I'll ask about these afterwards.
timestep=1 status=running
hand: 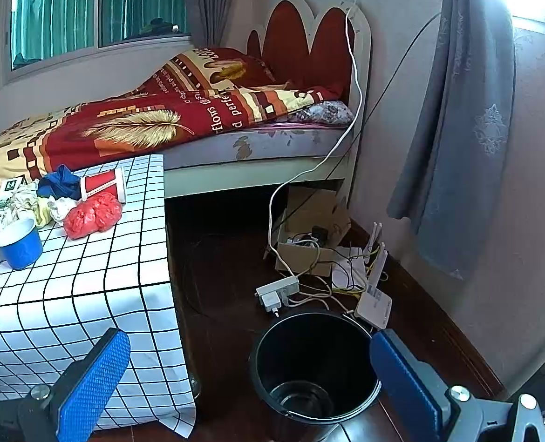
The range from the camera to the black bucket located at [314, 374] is 0.607 m.
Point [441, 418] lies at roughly 0.055 m from the camera.
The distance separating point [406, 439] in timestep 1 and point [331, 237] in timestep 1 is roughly 0.734 m.
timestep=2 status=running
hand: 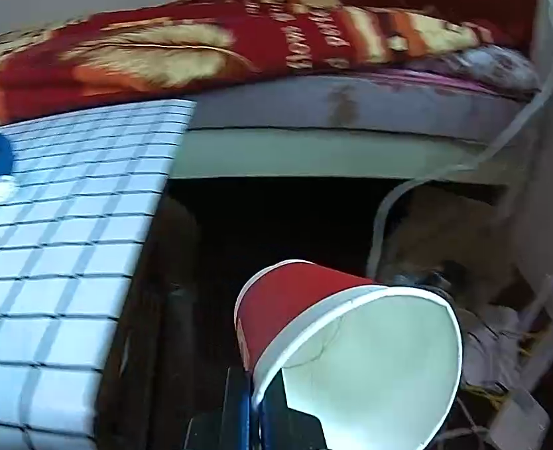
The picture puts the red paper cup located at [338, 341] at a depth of 0.166 m.
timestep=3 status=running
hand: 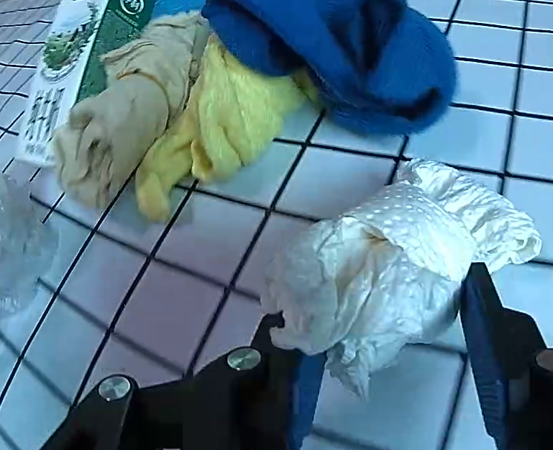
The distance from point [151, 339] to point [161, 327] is 0.007 m.
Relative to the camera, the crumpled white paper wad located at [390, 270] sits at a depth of 0.096 m.
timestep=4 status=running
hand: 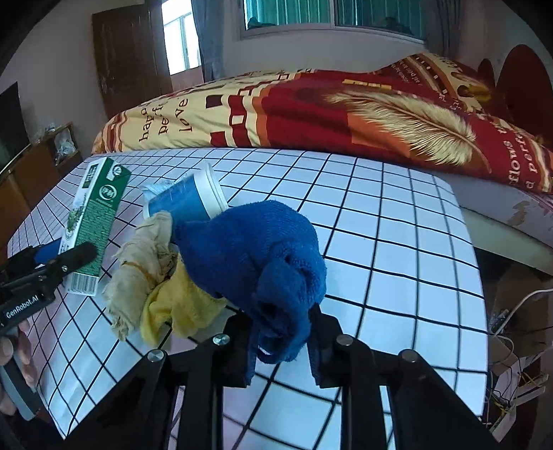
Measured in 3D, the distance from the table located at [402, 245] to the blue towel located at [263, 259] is 0.165 m.
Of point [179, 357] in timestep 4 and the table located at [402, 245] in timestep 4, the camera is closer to point [179, 357] in timestep 4.
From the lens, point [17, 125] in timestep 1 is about 1.304 m away.
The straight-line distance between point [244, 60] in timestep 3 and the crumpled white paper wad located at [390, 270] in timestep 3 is 0.110 m.
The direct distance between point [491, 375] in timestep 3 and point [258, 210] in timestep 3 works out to 0.132 m.
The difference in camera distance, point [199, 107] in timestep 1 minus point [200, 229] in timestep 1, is -0.392 m.
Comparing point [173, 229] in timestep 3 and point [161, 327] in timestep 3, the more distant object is point [173, 229] in timestep 3.
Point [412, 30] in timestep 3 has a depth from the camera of 0.142 m.
